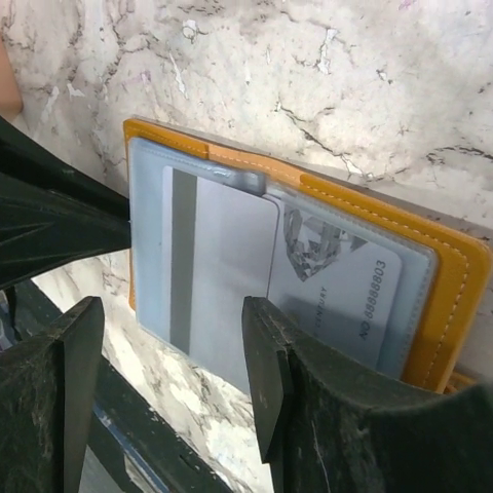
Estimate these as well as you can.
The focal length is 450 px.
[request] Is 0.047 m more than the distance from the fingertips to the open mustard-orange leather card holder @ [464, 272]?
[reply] No
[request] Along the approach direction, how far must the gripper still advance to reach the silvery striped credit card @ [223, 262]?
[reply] About 0.023 m
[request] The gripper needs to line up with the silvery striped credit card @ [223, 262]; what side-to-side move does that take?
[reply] 0.018 m to the right
